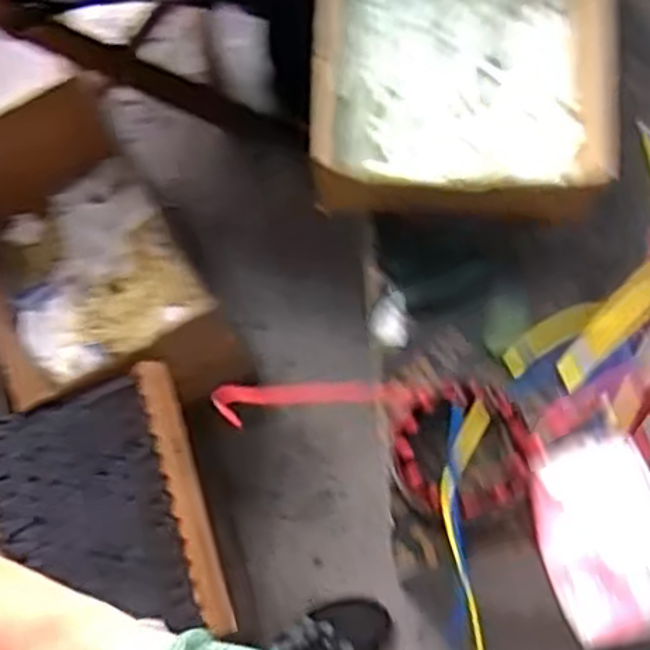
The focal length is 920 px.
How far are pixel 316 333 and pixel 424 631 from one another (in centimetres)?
42.3

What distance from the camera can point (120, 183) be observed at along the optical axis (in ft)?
4.43

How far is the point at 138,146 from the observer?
1.55 m

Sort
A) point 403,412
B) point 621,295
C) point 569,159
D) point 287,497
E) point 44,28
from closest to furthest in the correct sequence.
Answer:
point 621,295 < point 403,412 < point 569,159 < point 44,28 < point 287,497

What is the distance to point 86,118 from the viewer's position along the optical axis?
1249 millimetres

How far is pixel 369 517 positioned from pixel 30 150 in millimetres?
685

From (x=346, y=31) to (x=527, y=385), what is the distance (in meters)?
0.36

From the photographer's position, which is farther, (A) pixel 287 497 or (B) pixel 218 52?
(B) pixel 218 52

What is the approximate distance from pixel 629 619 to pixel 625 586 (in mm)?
26

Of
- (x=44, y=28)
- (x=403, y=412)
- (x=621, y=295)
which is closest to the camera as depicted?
(x=621, y=295)

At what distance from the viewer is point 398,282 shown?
80.5cm

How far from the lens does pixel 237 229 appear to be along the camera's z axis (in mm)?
1529

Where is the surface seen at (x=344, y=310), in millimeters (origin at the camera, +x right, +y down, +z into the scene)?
(28, -18, 1240)

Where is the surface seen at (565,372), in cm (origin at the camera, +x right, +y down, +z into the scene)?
(16.1, 3.2, 61.1)

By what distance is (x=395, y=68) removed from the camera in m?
0.86

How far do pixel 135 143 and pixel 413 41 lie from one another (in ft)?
2.55

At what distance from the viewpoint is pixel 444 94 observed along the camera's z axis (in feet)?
2.79

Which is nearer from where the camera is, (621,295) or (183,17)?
(621,295)

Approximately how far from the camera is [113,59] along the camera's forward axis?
4.243ft

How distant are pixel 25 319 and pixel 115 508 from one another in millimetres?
370

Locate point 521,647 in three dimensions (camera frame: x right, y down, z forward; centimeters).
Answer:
(25.9, 42.5, 119.1)

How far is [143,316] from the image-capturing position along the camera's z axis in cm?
130.8

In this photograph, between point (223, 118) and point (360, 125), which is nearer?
point (360, 125)
